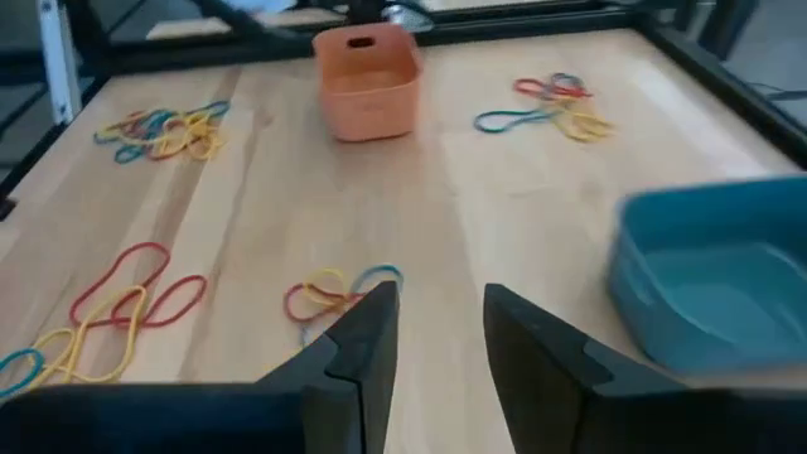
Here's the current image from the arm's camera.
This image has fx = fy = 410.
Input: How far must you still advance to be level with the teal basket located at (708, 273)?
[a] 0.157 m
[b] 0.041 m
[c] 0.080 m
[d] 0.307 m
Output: a
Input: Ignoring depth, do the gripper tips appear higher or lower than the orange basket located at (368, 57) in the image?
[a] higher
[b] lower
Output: b
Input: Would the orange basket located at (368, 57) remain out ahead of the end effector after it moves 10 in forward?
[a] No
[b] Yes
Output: b
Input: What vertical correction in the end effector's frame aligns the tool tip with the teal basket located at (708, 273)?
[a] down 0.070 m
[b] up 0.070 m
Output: a
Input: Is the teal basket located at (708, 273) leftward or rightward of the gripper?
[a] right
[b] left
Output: a
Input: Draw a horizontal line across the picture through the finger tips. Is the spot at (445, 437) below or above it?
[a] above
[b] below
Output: b
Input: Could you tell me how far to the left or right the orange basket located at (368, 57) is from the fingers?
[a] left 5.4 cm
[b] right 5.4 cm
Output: a
